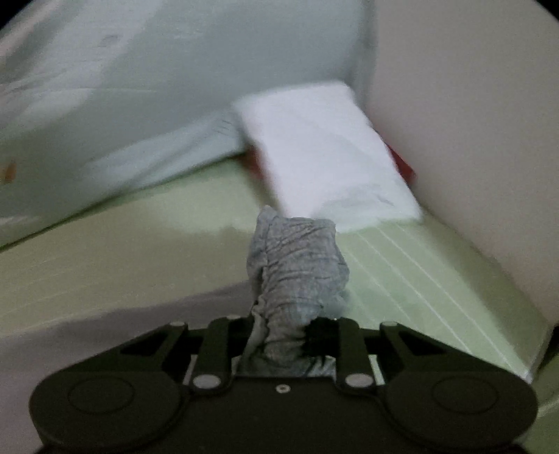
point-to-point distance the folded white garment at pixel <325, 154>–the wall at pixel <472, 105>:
262 millimetres
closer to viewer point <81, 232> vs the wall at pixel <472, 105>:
The wall at pixel <472, 105>
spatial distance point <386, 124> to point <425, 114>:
105 millimetres
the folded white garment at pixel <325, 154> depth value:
361 millimetres
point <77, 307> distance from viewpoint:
254 millimetres
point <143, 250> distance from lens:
337 millimetres
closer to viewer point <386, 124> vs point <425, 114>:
Point <425, 114>
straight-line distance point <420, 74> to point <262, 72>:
298 millimetres
